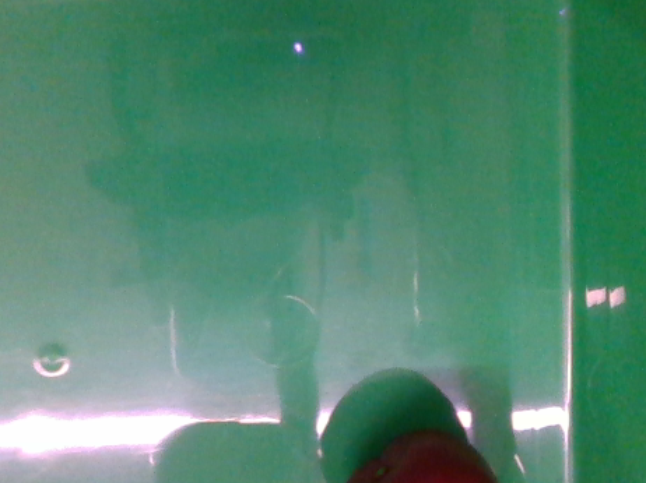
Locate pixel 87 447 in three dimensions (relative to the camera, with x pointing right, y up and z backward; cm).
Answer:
(-7.7, -6.8, -28.1)

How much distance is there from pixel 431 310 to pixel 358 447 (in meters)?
0.054

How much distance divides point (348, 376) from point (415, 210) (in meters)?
0.060

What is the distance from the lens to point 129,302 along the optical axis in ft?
0.891

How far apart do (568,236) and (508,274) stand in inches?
0.91

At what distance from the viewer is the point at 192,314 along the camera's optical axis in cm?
27.5

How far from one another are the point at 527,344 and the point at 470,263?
3.6 cm

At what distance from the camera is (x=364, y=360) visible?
0.286 m

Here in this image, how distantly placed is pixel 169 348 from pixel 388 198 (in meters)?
0.086

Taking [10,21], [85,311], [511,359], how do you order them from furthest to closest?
[511,359] → [85,311] → [10,21]

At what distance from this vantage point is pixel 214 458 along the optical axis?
0.287 metres

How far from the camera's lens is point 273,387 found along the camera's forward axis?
28.4 centimetres

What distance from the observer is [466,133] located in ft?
0.893

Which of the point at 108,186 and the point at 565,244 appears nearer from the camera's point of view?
the point at 108,186

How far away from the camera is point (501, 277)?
28.5 centimetres

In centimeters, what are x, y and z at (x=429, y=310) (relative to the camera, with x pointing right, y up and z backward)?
(3.6, -2.3, -28.5)

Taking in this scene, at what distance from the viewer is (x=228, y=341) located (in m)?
0.279

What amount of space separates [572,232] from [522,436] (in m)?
0.074

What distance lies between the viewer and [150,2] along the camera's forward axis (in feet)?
0.825

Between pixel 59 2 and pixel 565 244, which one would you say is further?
pixel 565 244

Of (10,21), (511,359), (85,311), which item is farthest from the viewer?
(511,359)

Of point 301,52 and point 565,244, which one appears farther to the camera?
point 565,244

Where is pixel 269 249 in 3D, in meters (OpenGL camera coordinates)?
(-0.017, -0.002, -0.273)
